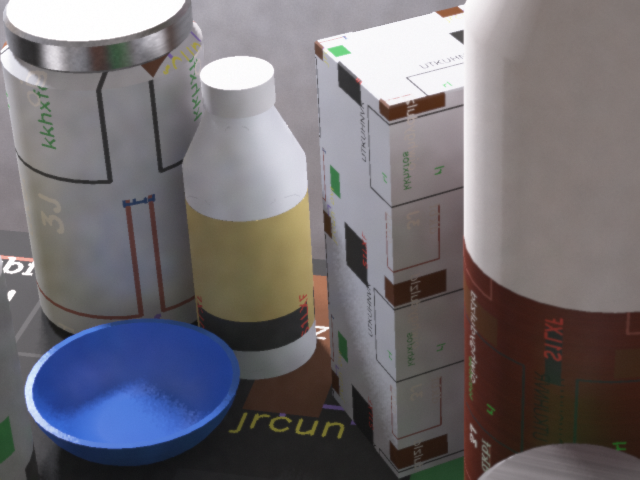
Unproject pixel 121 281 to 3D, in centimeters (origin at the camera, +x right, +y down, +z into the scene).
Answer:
(-8.7, 1.8, 74.8)

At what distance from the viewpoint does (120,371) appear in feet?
2.429

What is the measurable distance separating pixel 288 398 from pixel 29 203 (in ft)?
0.468

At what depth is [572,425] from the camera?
1.747 ft

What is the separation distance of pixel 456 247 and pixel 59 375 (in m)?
0.191

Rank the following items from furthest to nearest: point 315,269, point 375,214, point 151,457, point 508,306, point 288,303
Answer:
point 315,269
point 288,303
point 151,457
point 375,214
point 508,306

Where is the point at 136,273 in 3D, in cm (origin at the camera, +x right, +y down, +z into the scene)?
(-8.0, 1.5, 74.7)

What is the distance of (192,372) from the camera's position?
0.735 meters

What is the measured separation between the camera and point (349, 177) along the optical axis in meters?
0.647

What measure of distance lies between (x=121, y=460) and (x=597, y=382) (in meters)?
0.229

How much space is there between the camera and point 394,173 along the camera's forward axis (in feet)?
2.002

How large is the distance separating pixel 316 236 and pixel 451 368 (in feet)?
1.294

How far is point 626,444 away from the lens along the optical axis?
1.752ft

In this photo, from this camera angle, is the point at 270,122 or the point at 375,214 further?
the point at 270,122

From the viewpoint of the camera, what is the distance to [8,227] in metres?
1.108

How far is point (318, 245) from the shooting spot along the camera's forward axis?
1058 millimetres

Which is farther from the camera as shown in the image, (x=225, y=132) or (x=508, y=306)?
(x=225, y=132)
